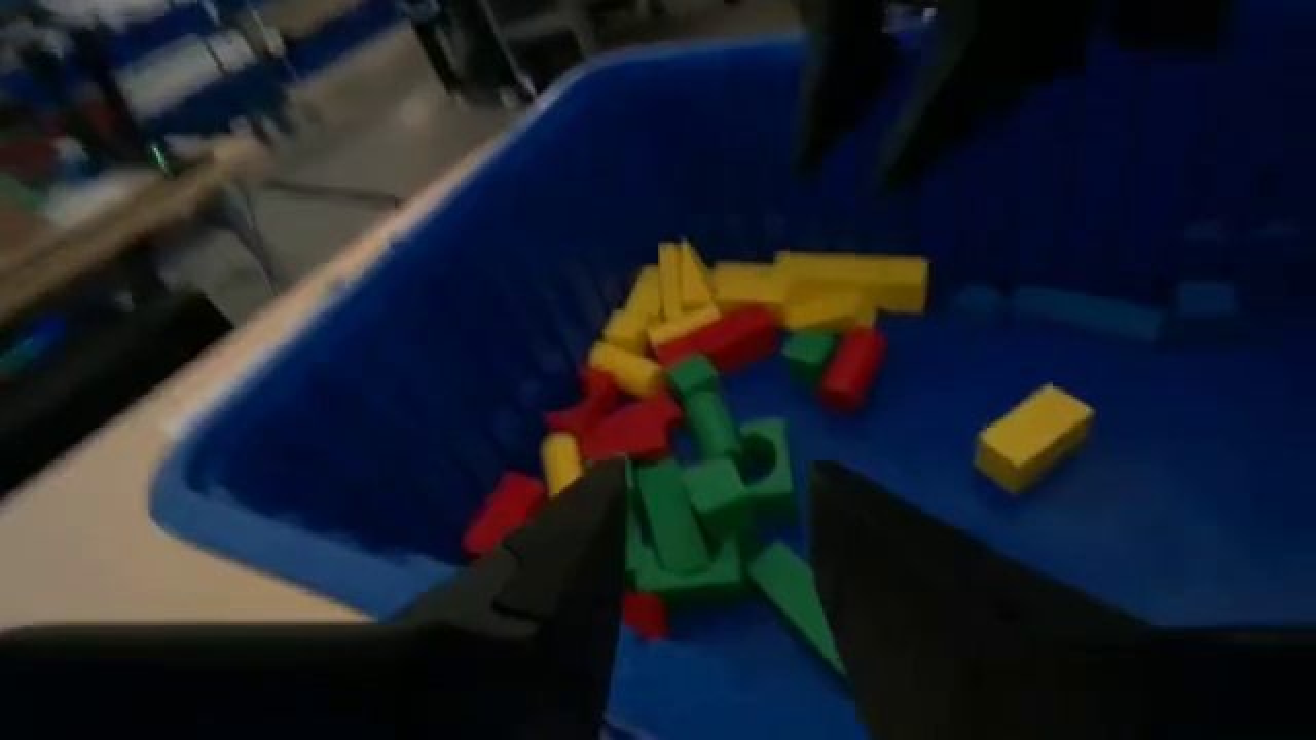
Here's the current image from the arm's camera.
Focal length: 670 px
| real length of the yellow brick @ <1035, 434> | 2.7 in. |
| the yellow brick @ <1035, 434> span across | 1.5 in. |
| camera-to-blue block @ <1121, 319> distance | 16.8 in. |
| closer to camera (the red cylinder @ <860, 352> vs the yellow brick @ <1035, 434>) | The yellow brick. |
